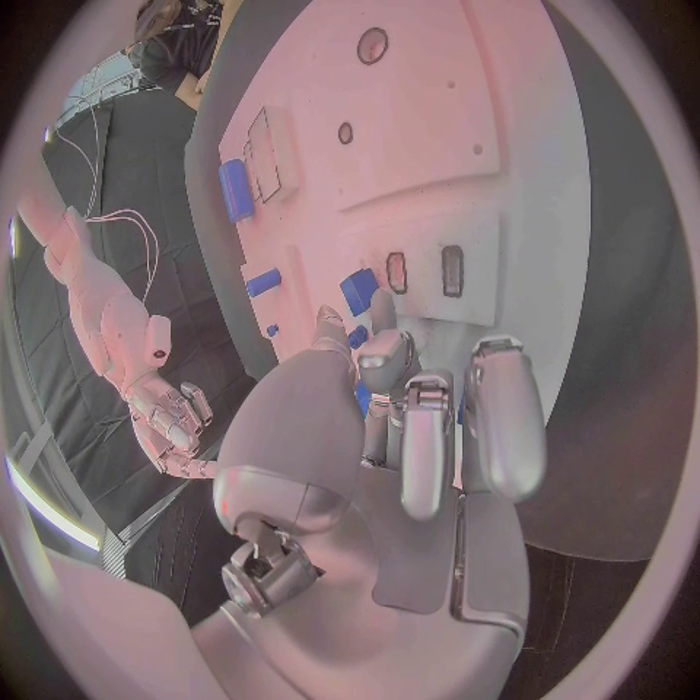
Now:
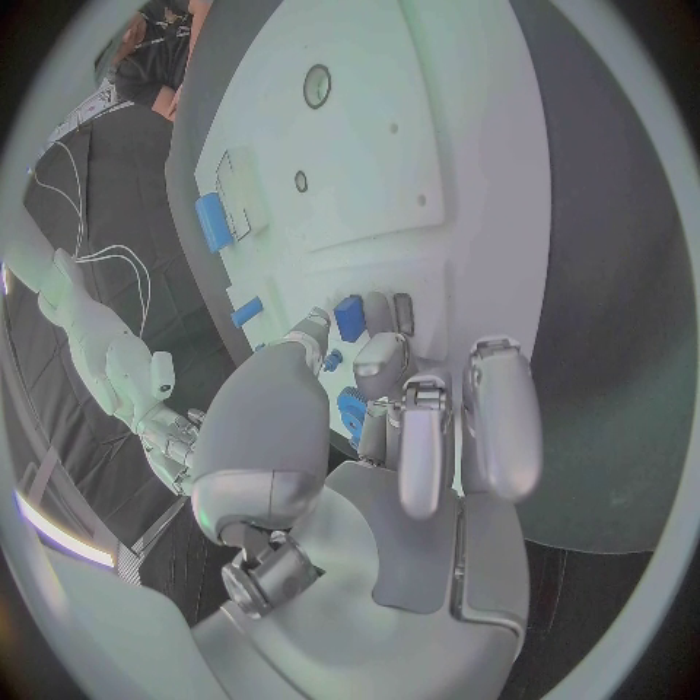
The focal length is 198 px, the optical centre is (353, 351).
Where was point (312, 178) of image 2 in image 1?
[359, 129]
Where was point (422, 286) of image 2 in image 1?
[474, 239]
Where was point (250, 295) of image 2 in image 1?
[267, 266]
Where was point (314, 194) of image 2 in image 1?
[358, 146]
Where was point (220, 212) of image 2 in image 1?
[245, 179]
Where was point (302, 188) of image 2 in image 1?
[346, 140]
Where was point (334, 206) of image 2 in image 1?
[382, 156]
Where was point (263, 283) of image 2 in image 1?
[284, 253]
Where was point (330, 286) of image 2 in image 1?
[366, 246]
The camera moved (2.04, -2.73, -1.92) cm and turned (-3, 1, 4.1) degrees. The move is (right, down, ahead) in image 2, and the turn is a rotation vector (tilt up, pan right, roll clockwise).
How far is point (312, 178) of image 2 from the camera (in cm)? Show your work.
Match in image 1: (359, 129)
Lens distortion: too large to triangulate
Depth by eye ≈ 11.0 cm
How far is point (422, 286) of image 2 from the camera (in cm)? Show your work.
Match in image 1: (474, 239)
Lens distortion: too large to triangulate
Depth by eye ≈ 10.5 cm
